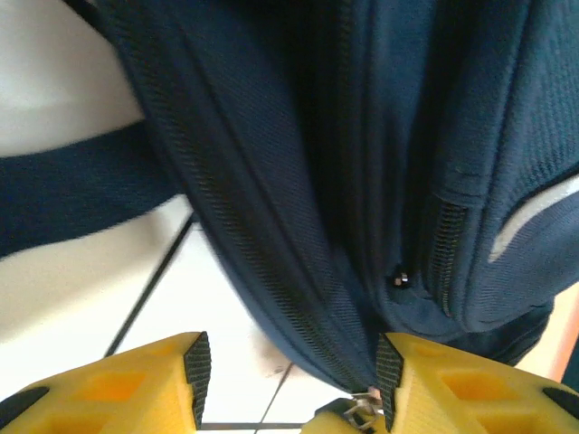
Question: Should the end effector go left or right so it's aligned with the dark strap located at (63, 204)? Answer in a sentence.
Answer: In this image, the dark strap located at (63, 204) sits on the gripper's left.

Question: For the dark strap located at (63, 204), give the up-or-down offset from the gripper's boresight in the wrist image. Answer in a sentence.
Answer: The end-effector-frame vertical offset from the gripper line to the dark strap located at (63, 204) comes out to 38 mm up.

Question: find the forward offset of the dark strap located at (63, 204) from the fingertips along the approach axis
Answer in a sentence.
Answer: Measured along the approach axis, the fingertips are short of the dark strap located at (63, 204) by 7 mm.

